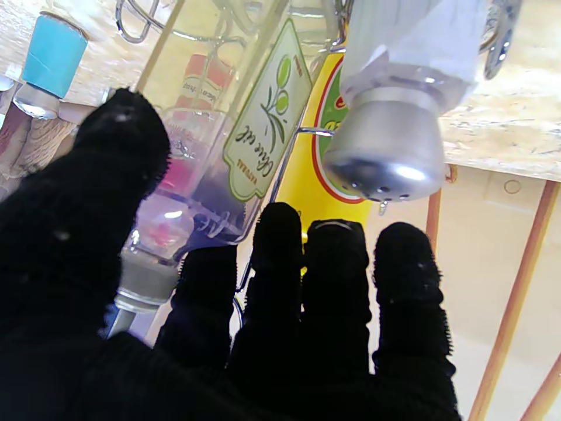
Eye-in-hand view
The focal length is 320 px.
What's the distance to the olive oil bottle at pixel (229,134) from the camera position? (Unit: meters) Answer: 0.099
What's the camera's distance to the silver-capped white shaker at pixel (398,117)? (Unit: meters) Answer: 0.096
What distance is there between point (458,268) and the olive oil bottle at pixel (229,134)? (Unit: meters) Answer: 0.331
